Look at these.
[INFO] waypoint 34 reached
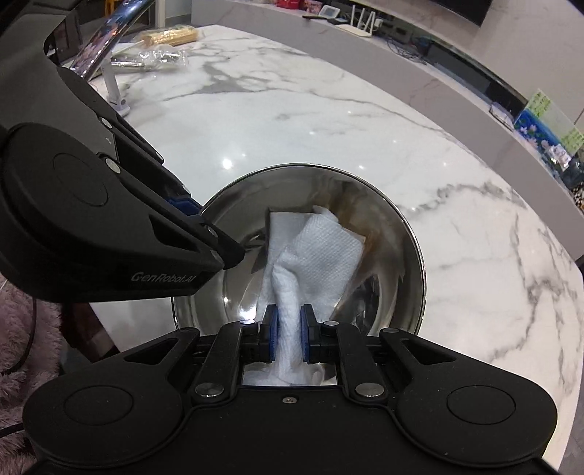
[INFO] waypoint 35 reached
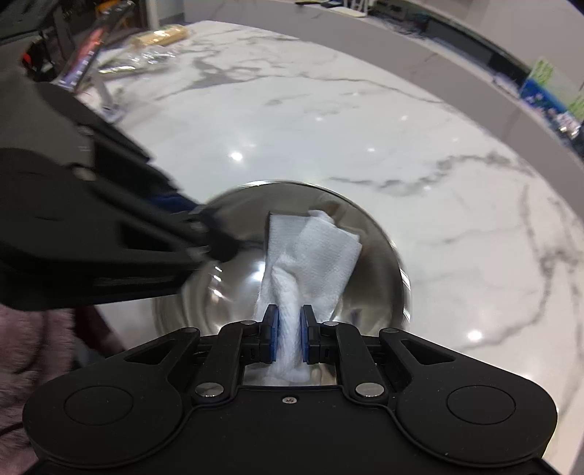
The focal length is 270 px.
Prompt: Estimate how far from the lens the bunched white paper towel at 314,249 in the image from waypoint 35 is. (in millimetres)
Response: 145 millimeters

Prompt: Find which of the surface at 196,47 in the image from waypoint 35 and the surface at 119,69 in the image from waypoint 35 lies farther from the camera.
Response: the surface at 196,47 in the image from waypoint 35

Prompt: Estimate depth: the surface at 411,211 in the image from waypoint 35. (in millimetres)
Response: 257 millimeters

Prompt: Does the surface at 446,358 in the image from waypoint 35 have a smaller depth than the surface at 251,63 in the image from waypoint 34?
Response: yes

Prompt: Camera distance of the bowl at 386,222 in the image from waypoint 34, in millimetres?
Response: 137 millimeters

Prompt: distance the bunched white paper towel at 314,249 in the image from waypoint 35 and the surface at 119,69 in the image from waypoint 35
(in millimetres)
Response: 533 millimeters

